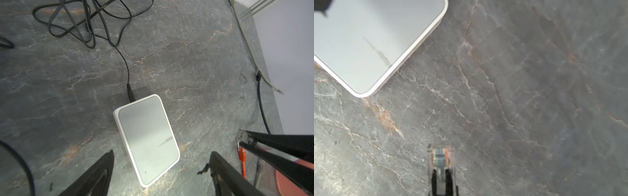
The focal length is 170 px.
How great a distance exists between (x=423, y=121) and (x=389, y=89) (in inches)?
1.66

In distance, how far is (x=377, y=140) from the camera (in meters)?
0.147

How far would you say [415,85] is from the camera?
158 mm

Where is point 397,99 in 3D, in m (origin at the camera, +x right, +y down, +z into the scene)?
(-0.068, 0.001, 0.152)

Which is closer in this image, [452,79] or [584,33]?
[452,79]

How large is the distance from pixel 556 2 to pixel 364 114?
0.732 ft

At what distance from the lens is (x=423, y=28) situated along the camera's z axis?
13.9cm

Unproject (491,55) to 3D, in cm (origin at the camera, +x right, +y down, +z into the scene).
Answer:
(1.9, -3.9, 18.5)

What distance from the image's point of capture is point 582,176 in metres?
0.237

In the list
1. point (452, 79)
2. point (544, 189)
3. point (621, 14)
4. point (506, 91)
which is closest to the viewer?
point (452, 79)

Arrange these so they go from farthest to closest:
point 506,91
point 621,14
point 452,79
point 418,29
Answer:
point 621,14 > point 506,91 > point 452,79 > point 418,29

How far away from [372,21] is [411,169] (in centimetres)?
12.6

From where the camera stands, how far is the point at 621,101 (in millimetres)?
252

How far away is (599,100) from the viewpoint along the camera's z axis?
0.785 ft

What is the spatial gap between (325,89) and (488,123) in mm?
155

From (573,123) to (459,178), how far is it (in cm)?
14.8

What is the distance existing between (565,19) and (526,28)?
50mm

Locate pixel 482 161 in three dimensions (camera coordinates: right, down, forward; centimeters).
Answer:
(1.1, 6.4, 18.6)

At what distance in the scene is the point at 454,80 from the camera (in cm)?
17.1

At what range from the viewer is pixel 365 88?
12.3 cm

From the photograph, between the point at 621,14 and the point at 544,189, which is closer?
the point at 544,189

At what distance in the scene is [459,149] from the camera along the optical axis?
17.6 cm

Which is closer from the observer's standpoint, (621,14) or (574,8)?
(574,8)
